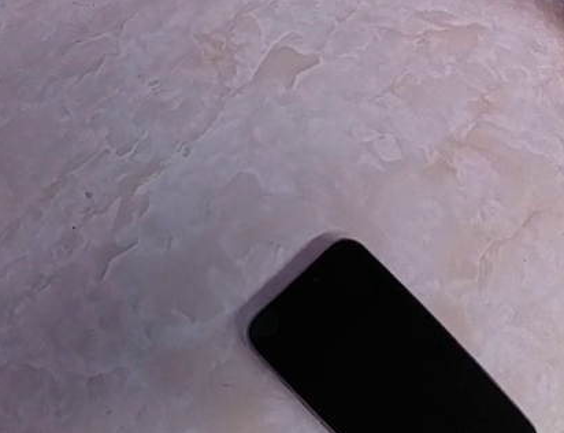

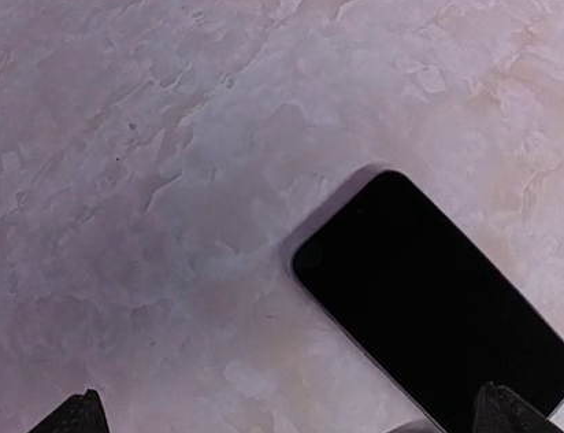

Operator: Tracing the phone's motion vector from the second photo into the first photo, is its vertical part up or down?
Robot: down
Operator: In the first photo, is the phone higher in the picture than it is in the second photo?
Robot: no
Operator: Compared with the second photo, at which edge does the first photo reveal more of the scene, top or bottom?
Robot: top
